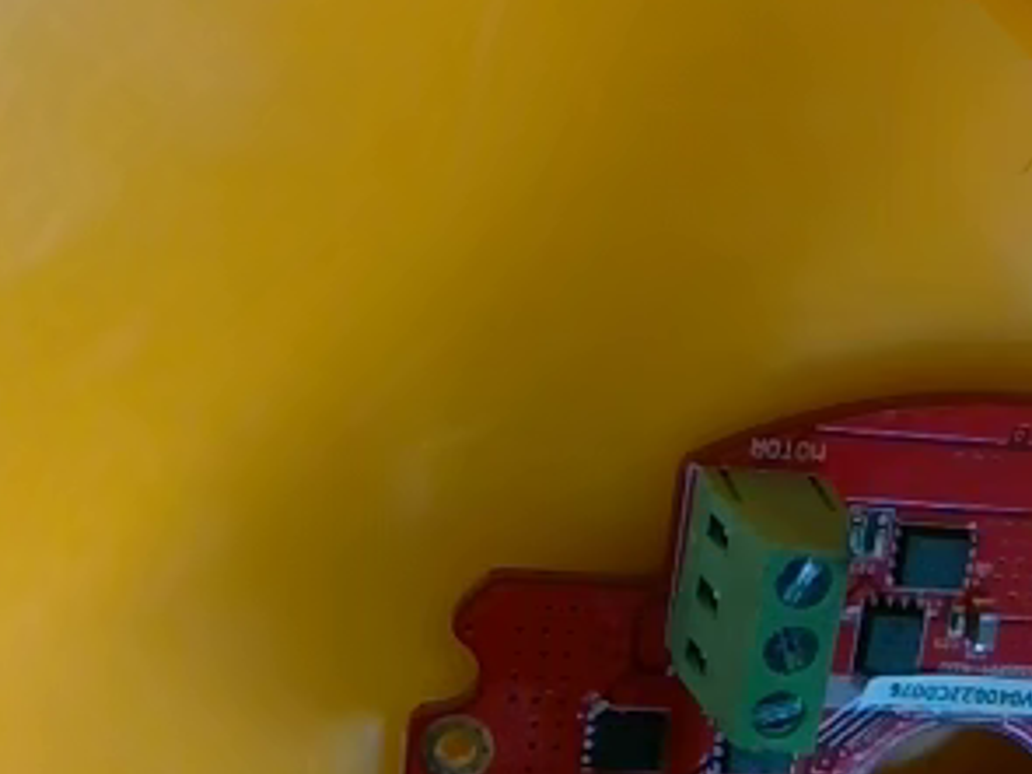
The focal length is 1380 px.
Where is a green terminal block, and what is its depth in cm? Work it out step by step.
Position in the image: (760, 590)
Opposite edges: (733, 743), (781, 471)
Apparent size = √((781 − 733)² + (743 − 471)²) = 276 px
Physical size ≈ 2.0 cm
Distance from the camera = focal length × physical size / apparent size = 1380 × 2.0 / 276 = 10.0 cm
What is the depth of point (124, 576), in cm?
10.6
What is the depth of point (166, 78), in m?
0.095
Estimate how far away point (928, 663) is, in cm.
11.0
